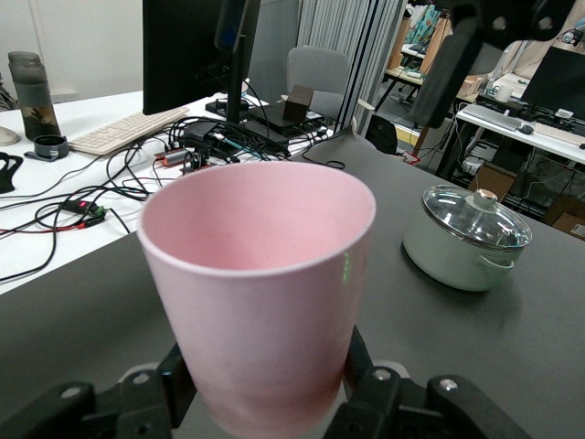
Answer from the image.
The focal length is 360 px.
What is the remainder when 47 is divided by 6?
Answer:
The remainder is 5.
For this image, determine the depth of the cup near column 260, row 273. (Unit: cm) Tell me briefly.
Answer:
Roughly 7.5 centimetres from the viewpoint.
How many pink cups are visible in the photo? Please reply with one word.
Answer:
One
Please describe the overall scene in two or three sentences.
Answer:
The scene shows an indoor workspace, with a pink cup positioned between dark gripper parts in the foreground and a lidded cooking vessel resting on a dark grey surface. Behind them is a white desk holding a monitor, a keyboard and a tangle of black cables. Further desks, a chair and cardboard boxes can be seen in the background.
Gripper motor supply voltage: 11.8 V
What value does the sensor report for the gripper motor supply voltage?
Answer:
It reports 11.8 V.
Depth check: is the pot near column 466, row 239 in front of the point at column 326, row 189 from the camera's point of view?
Answer:
no
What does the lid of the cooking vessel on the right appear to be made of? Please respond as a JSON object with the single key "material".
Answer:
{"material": "glass"}
